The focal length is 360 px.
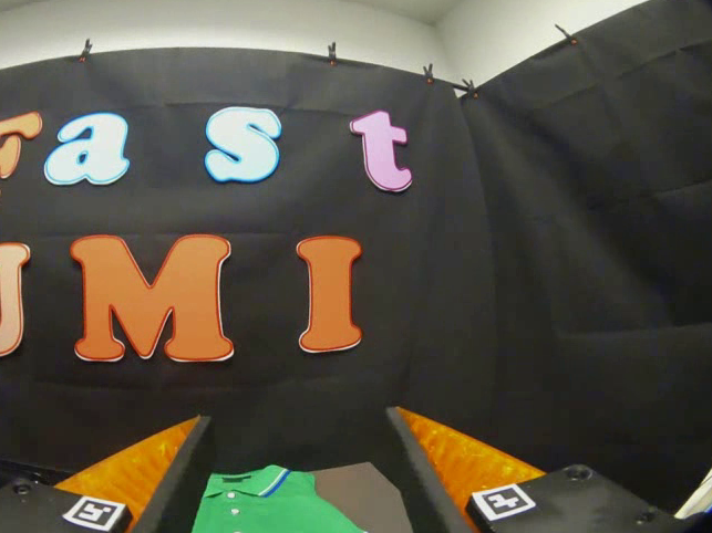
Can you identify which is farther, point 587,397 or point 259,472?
point 587,397

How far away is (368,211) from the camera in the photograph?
41.42 inches

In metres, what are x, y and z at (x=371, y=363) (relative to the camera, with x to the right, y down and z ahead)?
(0.049, 0.306, 0.976)

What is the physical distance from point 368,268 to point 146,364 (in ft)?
2.143

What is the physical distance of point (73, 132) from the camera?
738 mm

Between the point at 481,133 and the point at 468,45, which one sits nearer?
the point at 481,133

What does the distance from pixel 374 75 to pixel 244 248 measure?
922 millimetres

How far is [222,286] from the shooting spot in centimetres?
83.5

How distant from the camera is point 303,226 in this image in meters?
0.956

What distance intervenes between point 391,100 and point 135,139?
2.906 ft

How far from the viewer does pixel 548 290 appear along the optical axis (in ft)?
3.468

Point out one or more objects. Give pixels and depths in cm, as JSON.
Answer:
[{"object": "black cloth wall", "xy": [198, 382], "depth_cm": 77.6}]

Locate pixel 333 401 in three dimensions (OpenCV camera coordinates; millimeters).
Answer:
(-49, 417, 913)

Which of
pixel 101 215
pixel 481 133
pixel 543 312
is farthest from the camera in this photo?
pixel 481 133

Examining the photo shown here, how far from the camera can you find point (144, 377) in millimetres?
721

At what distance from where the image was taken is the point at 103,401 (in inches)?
26.25

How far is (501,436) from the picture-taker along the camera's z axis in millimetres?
1065

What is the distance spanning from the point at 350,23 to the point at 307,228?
4.791 feet
